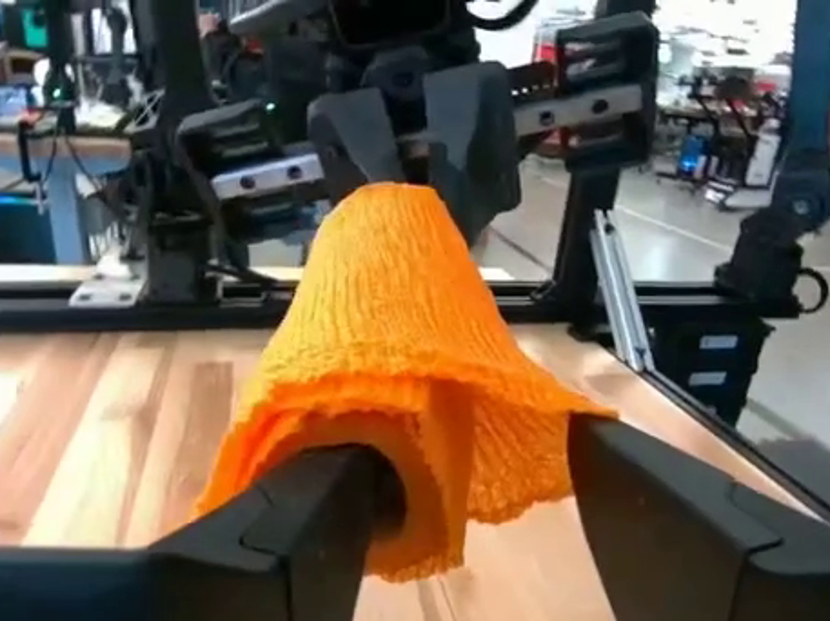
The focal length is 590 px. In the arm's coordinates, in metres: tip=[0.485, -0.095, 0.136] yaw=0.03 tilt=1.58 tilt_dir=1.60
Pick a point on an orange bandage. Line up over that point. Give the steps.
Orange bandage: at (409, 354)
Spot straight below the gripper: (466, 434)
Offset right in the image ≈ -0.012 m
Offset up in the image ≈ -0.008 m (measured parallel to the ground, though from here the point appears above the landing spot)
Image right, in the arm's axes = (cos(yaw), sin(yaw)) = (cos(0.03), sin(0.03)) = (1.000, 0.030)
Image up, in the arm's axes = (-sin(yaw), cos(yaw)) = (-0.030, 1.000)
Move = offset right · image right + offset up · image up = -0.012 · (1.000, 0.030) + (-0.008) · (-0.030, 1.000) = (-0.012, -0.008) m
New position = tip + move = (0.485, -0.095) + (-0.012, -0.008) = (0.473, -0.103) m
Distance to move = √((-0.012)² + (-0.008)²) = 0.014 m
Already lined up (within 0.02 m)? 0.014 < 0.02, so yes
